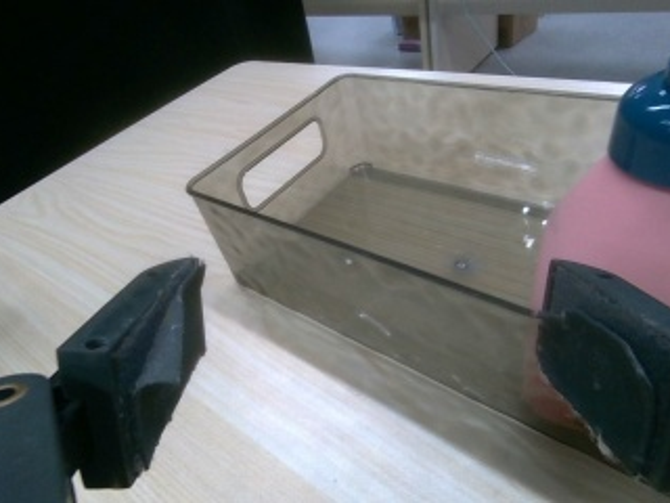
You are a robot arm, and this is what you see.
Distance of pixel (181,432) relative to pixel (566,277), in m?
Roughly 0.205 m.

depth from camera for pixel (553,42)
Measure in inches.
Roughly 80.6 in.

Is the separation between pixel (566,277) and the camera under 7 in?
Yes.

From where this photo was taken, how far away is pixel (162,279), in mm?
Roughly 85 mm.

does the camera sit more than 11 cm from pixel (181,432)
Yes.

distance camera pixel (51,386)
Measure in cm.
Roughly 6.3 cm.

